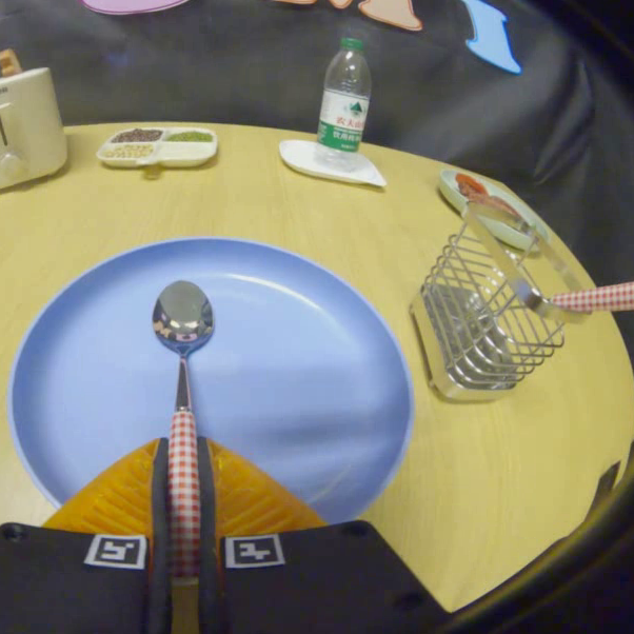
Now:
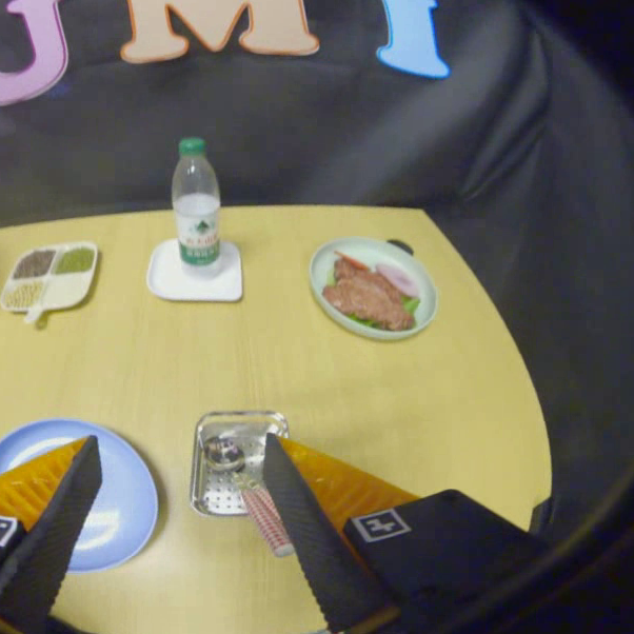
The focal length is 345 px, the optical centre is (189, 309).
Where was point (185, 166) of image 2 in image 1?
[341, 60]
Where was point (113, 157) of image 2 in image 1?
[229, 73]
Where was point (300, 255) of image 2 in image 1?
[421, 178]
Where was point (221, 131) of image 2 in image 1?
hidden
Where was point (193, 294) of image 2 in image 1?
[334, 174]
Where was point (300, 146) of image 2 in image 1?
[405, 99]
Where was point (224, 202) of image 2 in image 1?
hidden
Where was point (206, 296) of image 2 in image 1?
[349, 178]
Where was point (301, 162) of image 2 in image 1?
[404, 114]
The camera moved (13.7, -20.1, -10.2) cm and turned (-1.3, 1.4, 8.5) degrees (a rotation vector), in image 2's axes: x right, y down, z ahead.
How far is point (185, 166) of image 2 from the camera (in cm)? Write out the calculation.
Match in image 1: (341, 60)
Lens distortion: too large to triangulate
Depth by eye: about 37.5 cm
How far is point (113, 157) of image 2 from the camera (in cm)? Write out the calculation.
Match in image 1: (229, 73)
Lens distortion: too large to triangulate
Depth by eye: about 61.1 cm
